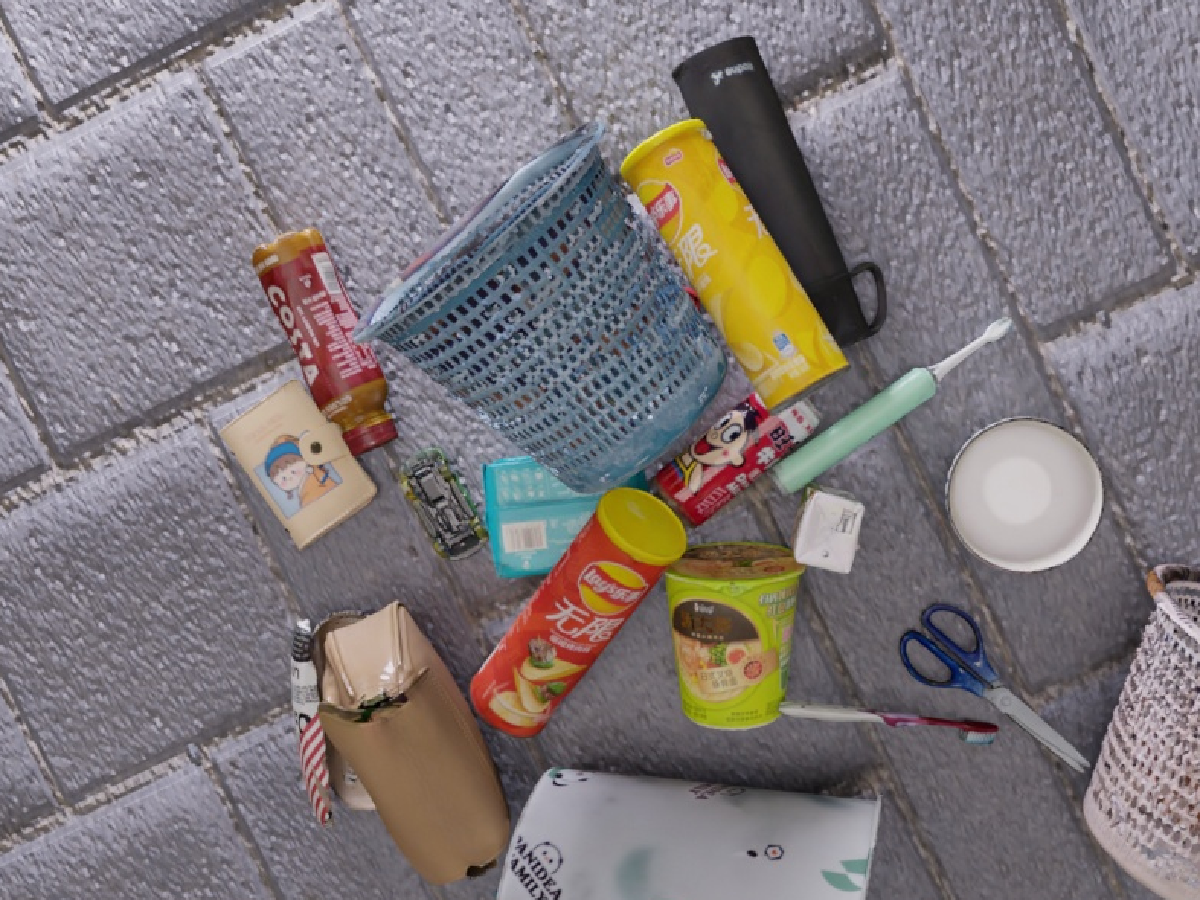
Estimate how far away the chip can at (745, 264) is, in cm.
101.2
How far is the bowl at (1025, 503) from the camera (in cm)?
106.3
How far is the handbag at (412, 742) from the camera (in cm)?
104.4
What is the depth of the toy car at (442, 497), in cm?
110.2
